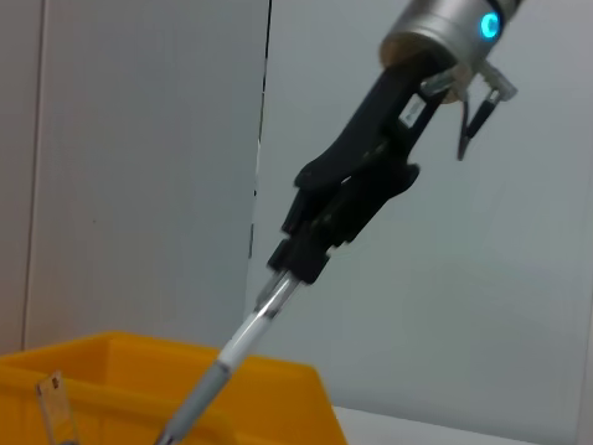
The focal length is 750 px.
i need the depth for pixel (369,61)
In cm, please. 87.6 centimetres or so.
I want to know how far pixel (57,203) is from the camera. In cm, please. Looks like 58.6 centimetres.
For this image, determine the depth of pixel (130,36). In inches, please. Roughly 25.9 inches from the viewpoint.
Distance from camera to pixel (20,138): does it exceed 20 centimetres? Yes
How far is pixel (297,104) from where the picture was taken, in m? Looks like 0.906 metres.
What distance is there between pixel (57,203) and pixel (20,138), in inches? About 2.5 inches apart.
